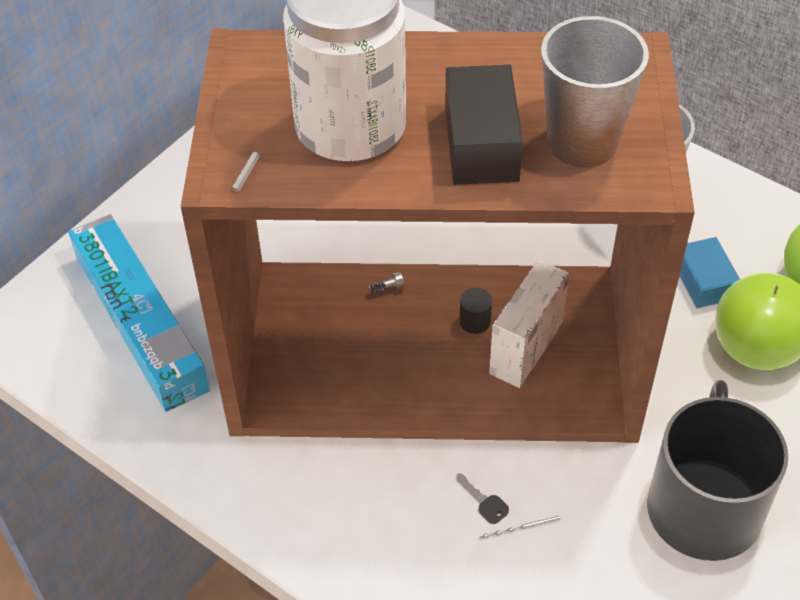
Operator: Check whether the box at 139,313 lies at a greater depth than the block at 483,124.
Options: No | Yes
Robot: Yes
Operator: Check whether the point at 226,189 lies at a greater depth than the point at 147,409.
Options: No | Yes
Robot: No
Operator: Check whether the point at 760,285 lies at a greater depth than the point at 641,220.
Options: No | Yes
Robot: Yes
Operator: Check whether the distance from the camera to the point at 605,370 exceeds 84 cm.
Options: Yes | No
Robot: Yes
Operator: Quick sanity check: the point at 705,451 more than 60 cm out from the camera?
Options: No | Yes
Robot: Yes
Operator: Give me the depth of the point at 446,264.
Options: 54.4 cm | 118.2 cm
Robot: 118.2 cm
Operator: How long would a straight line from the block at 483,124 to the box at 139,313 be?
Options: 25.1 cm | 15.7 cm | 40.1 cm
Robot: 40.1 cm
